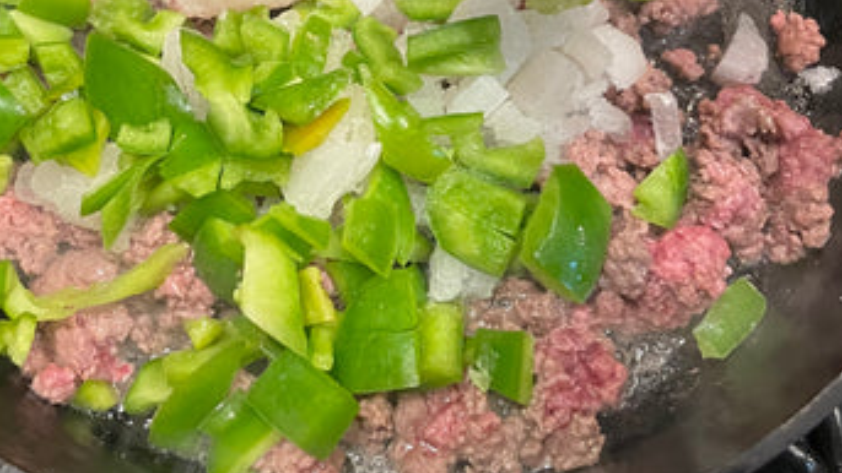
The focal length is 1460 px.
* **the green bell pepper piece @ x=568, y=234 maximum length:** 1.3 inches
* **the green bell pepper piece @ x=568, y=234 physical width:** 0.8 inches
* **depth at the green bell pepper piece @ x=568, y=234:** 14.2 inches
